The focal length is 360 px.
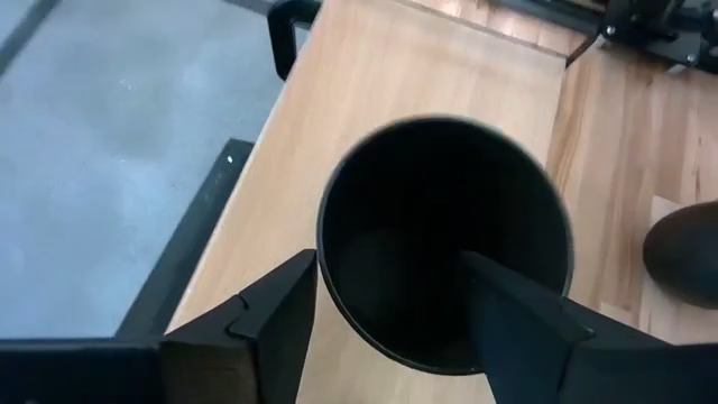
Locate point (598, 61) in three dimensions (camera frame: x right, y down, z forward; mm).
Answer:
(312, -190, 473)

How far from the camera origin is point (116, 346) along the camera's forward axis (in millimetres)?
34

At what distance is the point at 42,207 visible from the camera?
1.13 metres

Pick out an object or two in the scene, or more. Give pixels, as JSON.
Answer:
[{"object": "black cup", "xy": [449, 226]}]

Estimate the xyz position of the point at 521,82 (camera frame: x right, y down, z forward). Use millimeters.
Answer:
(123, -94, 277)

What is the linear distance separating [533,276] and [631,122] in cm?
45.5

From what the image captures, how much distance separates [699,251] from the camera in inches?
12.87

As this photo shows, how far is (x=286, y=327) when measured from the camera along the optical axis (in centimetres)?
7.3

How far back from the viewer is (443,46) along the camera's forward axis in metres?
0.28

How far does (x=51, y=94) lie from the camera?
1232 millimetres

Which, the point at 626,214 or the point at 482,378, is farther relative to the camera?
the point at 626,214

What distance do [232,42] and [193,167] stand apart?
514 millimetres

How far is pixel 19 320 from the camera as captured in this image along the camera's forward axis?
103.7cm

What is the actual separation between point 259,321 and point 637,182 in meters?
0.51

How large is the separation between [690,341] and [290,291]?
19.47 inches

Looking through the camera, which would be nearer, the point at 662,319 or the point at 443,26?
the point at 443,26

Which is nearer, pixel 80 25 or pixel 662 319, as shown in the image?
pixel 662 319

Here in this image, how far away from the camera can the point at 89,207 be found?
114.1 centimetres
